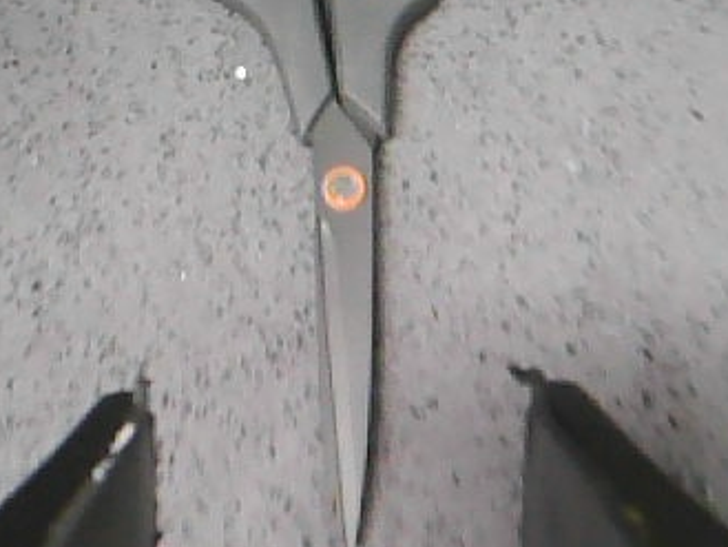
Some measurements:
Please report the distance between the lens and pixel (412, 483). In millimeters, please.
Seen from the camera, pixel (412, 483) lies at a depth of 250 mm.
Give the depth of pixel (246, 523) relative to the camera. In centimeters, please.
The camera is separated from pixel (246, 523) by 24.7 cm.
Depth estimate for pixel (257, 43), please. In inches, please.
The distance from the camera to pixel (257, 43) is 11.3 in.
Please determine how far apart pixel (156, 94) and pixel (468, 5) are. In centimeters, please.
Pixel (468, 5) lies at a distance from pixel (156, 94) of about 8.8 cm.
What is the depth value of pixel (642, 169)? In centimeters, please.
From where the picture was taken, pixel (642, 169) is about 27.4 cm away.
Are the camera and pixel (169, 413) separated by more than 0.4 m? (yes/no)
no
